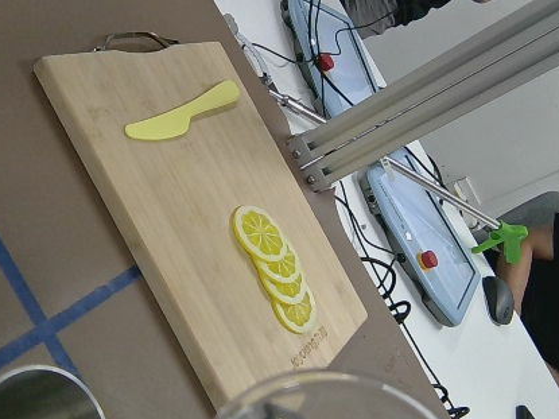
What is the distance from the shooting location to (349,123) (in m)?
0.647

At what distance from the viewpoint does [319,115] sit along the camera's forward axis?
1012mm

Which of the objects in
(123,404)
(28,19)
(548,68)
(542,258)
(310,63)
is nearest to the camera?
(123,404)

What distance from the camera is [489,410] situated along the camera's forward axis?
1.066 metres

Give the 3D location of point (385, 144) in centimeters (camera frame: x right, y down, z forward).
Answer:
(10.9, -6.6, 63.8)

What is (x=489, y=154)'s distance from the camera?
8.162 feet

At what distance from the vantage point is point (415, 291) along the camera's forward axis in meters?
1.030

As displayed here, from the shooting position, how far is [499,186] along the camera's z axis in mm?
2512

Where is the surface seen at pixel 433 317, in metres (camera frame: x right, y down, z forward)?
(0.255, 0.179, 1.045)

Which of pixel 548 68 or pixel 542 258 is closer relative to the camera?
pixel 548 68

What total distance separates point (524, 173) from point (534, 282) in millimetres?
890

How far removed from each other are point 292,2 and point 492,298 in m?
0.700

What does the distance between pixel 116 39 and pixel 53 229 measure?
0.683 feet

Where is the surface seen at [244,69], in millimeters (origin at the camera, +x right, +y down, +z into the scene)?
(-39, -155, 684)

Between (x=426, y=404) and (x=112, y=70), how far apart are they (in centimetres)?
48.8

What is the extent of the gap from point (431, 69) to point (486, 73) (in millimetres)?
51

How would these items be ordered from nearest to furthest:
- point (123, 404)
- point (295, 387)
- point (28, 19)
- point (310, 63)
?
point (295, 387), point (123, 404), point (28, 19), point (310, 63)

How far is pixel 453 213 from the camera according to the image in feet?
4.297

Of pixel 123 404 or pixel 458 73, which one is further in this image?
pixel 458 73

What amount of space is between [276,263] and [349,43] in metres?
0.740

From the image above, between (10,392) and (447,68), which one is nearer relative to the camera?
(10,392)

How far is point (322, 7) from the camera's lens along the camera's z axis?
3.793 feet

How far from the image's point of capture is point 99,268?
43.4 centimetres
